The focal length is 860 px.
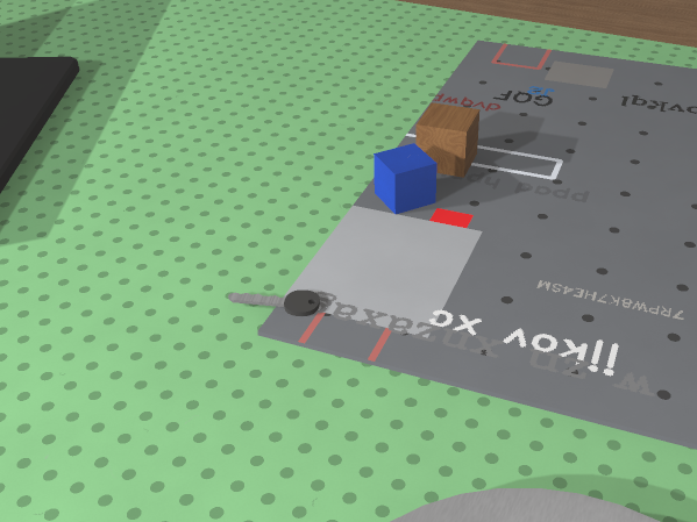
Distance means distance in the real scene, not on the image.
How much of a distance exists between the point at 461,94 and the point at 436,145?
4.68 inches

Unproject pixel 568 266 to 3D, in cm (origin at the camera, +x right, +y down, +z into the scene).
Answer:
(12.1, 0.3, 46.9)

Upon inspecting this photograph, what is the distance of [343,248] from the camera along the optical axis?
49.1 cm

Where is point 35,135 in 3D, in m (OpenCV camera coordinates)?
(-0.220, -0.088, 0.611)

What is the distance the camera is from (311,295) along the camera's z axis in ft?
1.483

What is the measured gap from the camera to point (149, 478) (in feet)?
1.200

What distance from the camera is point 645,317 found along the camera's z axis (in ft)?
1.419

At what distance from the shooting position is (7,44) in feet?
2.488

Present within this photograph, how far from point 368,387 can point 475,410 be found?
2.02 inches

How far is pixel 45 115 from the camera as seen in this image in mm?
631

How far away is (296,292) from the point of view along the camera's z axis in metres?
0.455

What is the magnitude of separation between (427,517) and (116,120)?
16.53 inches

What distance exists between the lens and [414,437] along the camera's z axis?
37.8 centimetres

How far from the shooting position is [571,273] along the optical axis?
0.464 metres

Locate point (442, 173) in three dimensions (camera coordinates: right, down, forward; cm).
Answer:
(6.1, -5.6, 55.3)
